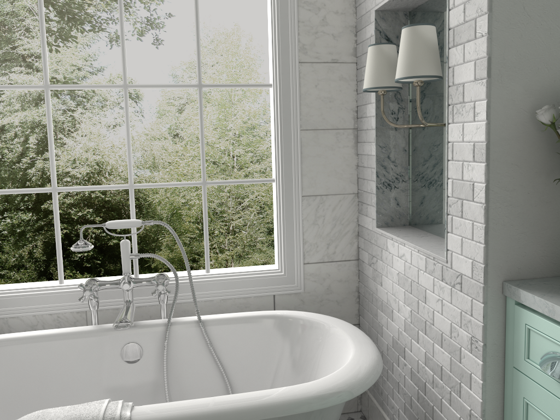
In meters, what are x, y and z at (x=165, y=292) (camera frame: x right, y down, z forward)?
(-0.55, 0.50, 2.34)

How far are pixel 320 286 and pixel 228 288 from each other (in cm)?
52

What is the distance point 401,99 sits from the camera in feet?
8.07

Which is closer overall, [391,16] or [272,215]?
[391,16]

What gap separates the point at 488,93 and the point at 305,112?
125 centimetres

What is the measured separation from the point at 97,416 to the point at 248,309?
126 cm

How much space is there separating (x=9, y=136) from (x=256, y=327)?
621 centimetres

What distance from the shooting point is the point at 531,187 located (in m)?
1.60

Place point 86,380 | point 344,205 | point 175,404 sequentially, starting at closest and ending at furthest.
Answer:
point 175,404
point 86,380
point 344,205

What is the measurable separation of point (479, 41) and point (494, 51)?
0.06 meters

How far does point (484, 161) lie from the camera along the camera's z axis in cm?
156

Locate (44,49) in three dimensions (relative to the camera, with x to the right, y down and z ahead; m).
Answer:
(-1.18, -0.70, 2.42)

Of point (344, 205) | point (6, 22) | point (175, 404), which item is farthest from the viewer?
point (6, 22)

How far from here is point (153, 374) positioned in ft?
7.62

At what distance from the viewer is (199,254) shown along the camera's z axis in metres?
7.75

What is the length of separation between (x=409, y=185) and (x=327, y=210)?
0.48 metres

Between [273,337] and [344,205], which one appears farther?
[344,205]

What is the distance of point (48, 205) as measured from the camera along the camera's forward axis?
7264mm

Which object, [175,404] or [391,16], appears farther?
[391,16]

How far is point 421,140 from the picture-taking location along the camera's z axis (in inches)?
93.3

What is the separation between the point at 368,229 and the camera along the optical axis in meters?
2.63

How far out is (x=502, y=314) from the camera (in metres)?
1.62

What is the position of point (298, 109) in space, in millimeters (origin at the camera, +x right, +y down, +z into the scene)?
(103, -437, 2648)
